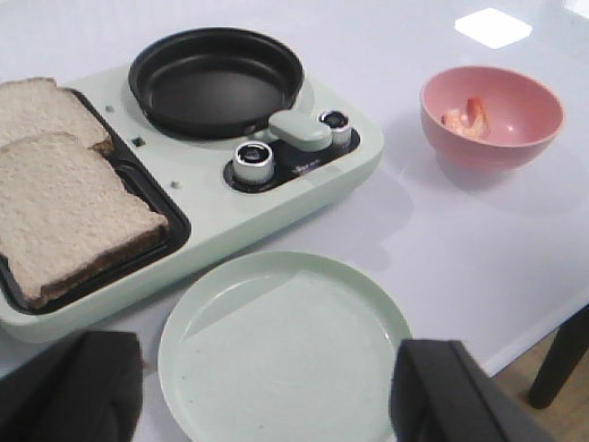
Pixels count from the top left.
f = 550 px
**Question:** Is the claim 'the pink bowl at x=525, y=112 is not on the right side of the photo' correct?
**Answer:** no

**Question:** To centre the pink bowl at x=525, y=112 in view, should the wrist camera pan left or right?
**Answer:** right

